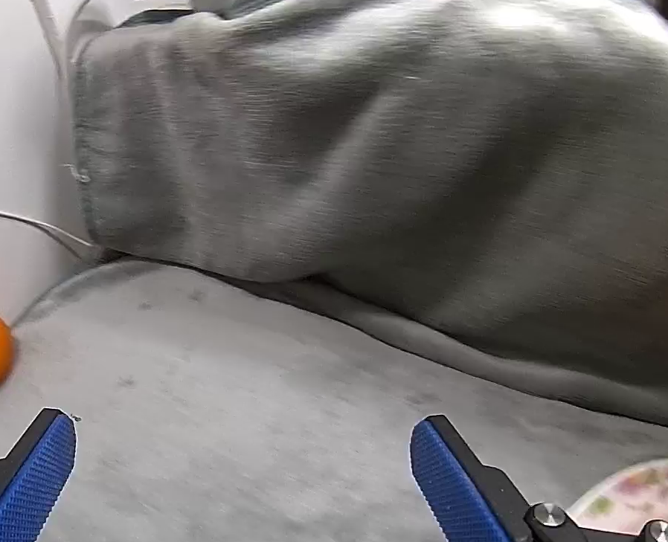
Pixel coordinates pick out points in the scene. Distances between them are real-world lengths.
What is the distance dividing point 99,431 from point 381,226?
0.207m

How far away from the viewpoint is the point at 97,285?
0.359 metres

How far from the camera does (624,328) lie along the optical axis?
0.201 meters

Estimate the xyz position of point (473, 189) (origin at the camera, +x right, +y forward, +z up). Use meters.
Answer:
(0.067, 0.209, 0.038)

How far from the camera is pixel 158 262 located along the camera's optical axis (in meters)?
0.373

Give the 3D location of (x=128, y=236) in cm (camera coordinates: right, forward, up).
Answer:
(-16.6, 34.6, 2.9)

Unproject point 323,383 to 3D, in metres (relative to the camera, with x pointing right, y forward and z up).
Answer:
(-0.005, 0.262, -0.065)

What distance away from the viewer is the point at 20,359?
299 mm

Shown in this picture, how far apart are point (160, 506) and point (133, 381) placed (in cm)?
9.7

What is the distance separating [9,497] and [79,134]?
1.061 feet

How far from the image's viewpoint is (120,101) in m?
0.296

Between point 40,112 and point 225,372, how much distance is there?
0.921 feet

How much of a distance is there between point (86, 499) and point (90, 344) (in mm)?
134

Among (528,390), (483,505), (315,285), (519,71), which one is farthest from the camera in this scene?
(315,285)

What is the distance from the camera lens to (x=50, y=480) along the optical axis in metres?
0.080

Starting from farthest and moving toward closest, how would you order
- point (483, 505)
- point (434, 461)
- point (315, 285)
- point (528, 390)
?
point (315, 285)
point (528, 390)
point (434, 461)
point (483, 505)

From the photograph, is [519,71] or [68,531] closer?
[519,71]

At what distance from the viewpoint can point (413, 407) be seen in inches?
9.54

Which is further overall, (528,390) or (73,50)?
(73,50)

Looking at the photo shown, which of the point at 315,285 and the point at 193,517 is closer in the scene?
the point at 193,517

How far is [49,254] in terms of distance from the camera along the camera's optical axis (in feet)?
1.195

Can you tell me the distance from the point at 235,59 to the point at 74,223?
0.265 metres

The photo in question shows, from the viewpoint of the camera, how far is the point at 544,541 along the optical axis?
6.7 cm
